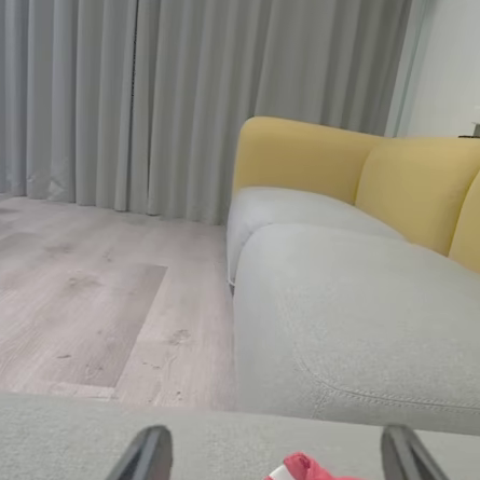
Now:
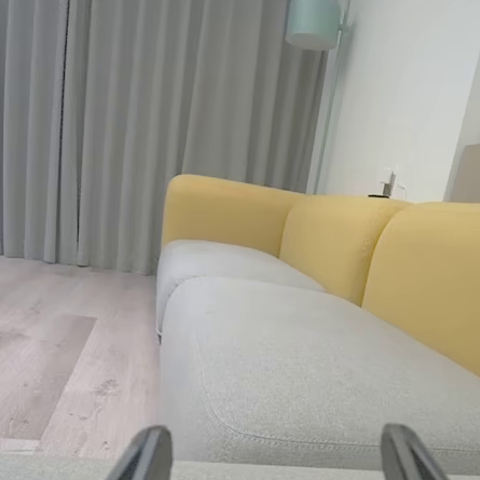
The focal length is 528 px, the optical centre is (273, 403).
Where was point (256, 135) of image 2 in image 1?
[333, 74]
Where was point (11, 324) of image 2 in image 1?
[84, 271]
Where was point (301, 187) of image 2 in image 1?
[380, 129]
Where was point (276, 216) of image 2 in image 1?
[354, 160]
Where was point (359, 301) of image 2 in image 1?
[446, 251]
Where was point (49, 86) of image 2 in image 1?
[121, 25]
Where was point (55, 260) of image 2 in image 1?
[126, 208]
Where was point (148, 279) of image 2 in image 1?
[217, 229]
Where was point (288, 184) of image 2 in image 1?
[366, 126]
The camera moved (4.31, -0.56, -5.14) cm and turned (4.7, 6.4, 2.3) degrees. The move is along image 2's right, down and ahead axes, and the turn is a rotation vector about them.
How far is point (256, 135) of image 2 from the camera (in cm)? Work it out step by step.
Same point in image 1: (333, 74)
Lens distortion: too large to triangulate
Depth by eye ≈ 339.9 cm
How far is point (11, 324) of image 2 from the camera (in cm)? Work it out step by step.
Same point in image 1: (84, 271)
Lens distortion: small
With the camera's turn undone = (84, 271) rotated by (-4.7, -6.4, -2.3) degrees = (14, 320)
Disparity in y = 320 − 324 = -4 px, too small to triangulate
Depth by eye ≈ 197.2 cm
